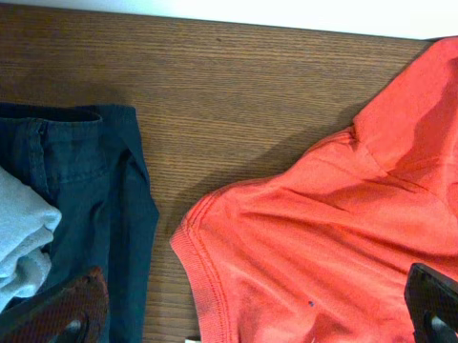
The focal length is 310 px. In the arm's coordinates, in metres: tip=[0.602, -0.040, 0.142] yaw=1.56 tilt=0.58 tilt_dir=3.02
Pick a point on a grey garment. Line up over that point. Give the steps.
Grey garment: pixel (6, 220)
Where the gripper would land: (243, 239)
Gap right in the picture ~ -0.123 m
Gap up in the picture ~ 0.015 m
Picture right, in the arm's axes = (cos(yaw), sin(yaw)) = (cos(1.56), sin(1.56)) = (0.011, 1.000)
Picture up, in the arm's axes = (-sin(yaw), cos(yaw)) = (-1.000, 0.011)
Move = gap right * picture right + gap up * picture up = -0.123 * (0.011, 1.000) + 0.015 * (-1.000, 0.011) = (-0.016, -0.123) m
New position = tip + move = (0.602, -0.040) + (-0.016, -0.123) = (0.586, -0.163) m
Length of the move = sqrt((-0.016)**2 + (-0.123)**2) = 0.124 m
Lined up before moving (within 0.02 m)? 0.124 >= 0.02, so no
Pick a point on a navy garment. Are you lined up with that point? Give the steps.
Navy garment: pixel (70, 151)
Where the gripper would land: (243, 239)
Gap right in the picture ~ -0.108 m
Gap up in the picture ~ 0.056 m
Picture right, in the arm's axes = (cos(yaw), sin(yaw)) = (cos(1.56), sin(1.56)) = (0.011, 1.000)
Picture up, in the arm's axes = (-sin(yaw), cos(yaw)) = (-1.000, 0.011)
Move = gap right * picture right + gap up * picture up = -0.108 * (0.011, 1.000) + 0.056 * (-1.000, 0.011) = (-0.057, -0.107) m
New position = tip + move = (0.602, -0.040) + (-0.057, -0.107) = (0.545, -0.147) m
Length of the move = sqrt((-0.057)**2 + (-0.107)**2) = 0.121 m
Lined up (within 0.02 m)? 0.121 >= 0.02, so no
